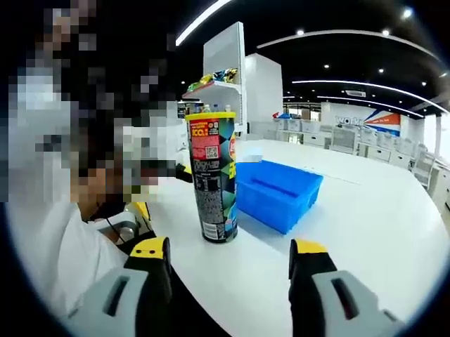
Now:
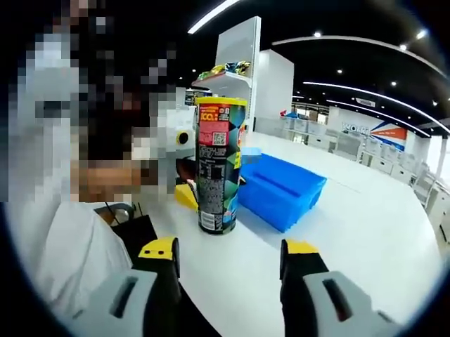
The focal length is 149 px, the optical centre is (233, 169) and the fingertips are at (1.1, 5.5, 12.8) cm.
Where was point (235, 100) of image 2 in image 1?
[222, 114]
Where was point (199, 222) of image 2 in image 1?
[202, 233]
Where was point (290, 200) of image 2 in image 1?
[288, 201]
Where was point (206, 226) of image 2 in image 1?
[209, 236]
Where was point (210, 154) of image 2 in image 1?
[205, 168]
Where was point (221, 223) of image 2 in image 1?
[223, 232]
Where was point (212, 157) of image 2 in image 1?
[207, 170]
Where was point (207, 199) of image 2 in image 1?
[207, 210]
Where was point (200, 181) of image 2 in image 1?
[198, 194]
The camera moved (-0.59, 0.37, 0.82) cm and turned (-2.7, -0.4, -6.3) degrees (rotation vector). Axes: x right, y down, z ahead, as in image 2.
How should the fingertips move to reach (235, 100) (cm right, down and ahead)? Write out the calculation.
In image 1: (222, 114)
Lens distortion: small
Without the rotation = (222, 114) rotated by (2.7, 0.4, 6.3) degrees = (229, 105)
Shift in x = 229 - 235 = -6 px, too small to triangulate
Depth by eye ≈ 15.8 cm
Right of the camera ≈ 0.2 cm
Down from the camera ≈ -7.9 cm
Offset = (right, down, depth) - fingertips = (0.2, -7.9, 15.8) - (1.1, 5.5, 12.8) = (-0.9, -13.4, 3.0) cm
Between the fingers? no
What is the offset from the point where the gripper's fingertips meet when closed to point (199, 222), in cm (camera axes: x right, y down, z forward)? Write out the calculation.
In image 1: (202, 233)
Lens distortion: small
Without the rotation = (202, 233) rotated by (2.7, 0.4, 6.3) degrees = (197, 221)
Shift in x = 197 - 199 = -2 px, too small to triangulate
Depth by eye ≈ 23.7 cm
Right of the camera ≈ -5.8 cm
Down from the camera ≈ 9.1 cm
Offset = (right, down, depth) - fingertips = (-5.8, 9.1, 23.7) - (1.1, 5.5, 12.8) = (-6.9, 3.6, 10.9) cm
Between the fingers? no
